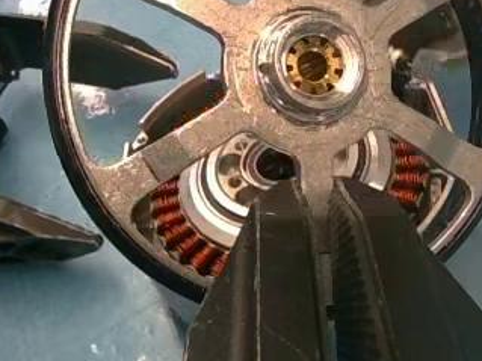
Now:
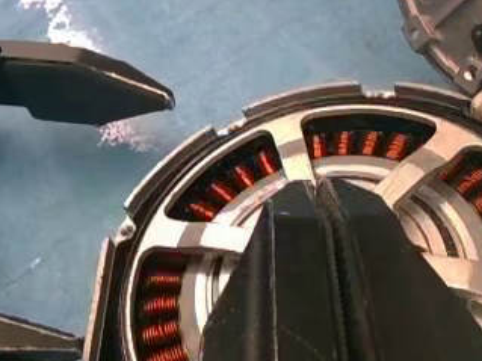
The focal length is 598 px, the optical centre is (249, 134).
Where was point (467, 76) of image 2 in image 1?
[381, 37]
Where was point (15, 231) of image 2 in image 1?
[47, 161]
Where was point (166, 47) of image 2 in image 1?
[166, 26]
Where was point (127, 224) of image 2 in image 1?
[146, 132]
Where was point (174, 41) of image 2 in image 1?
[172, 21]
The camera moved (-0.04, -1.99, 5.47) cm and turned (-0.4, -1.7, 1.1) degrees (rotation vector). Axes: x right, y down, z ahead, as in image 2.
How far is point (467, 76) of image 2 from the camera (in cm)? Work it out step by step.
Match in image 1: (381, 37)
Lens distortion: small
Without the rotation = (381, 37) rotated by (0.4, 1.7, -1.1) degrees = (398, 29)
Shift in x = 398 - 467 = -69 px
Pixels from centre = 398 - 249 = 149 px
Depth = (focal length × move right - pixels from centre × move ahead) / shift = (598 × (-0.04) - 149 × 5.47) / (-69) = (-23.92 - 815.03) / (-69) = -838.95 / (-69) = 12.2 cm
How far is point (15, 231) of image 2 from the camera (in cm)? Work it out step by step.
Match in image 1: (47, 161)
Lens distortion: small
Without the rotation = (47, 161) rotated by (0.4, 1.7, -1.1) degrees = (67, 160)
Shift in y = 160 - 231 = -71 px
Pixels from centre = 160 - 134 = 26 px
Depth = (focal length × move down - pixels from centre × move ahead) / shift = (598 × (-1.99) - 26 × 5.47) / (-71) = (-1190.02 - 142.22) / (-71) = -1332.24 / (-71) = 18.8 cm
